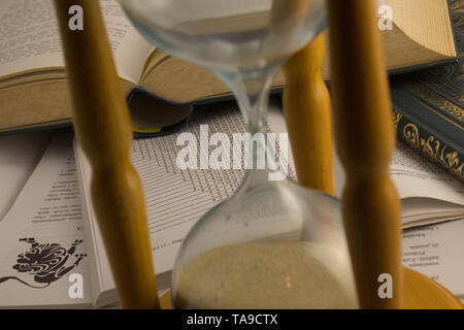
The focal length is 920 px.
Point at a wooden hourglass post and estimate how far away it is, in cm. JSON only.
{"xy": [309, 117], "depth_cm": 30.7}
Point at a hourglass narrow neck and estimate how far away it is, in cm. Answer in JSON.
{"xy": [256, 123], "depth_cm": 27.2}
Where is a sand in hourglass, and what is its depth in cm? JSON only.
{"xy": [268, 277], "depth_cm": 27.9}
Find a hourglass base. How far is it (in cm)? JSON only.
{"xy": [413, 294], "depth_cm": 30.2}
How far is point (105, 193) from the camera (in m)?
0.263
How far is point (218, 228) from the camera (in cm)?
28.6
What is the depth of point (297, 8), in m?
0.237
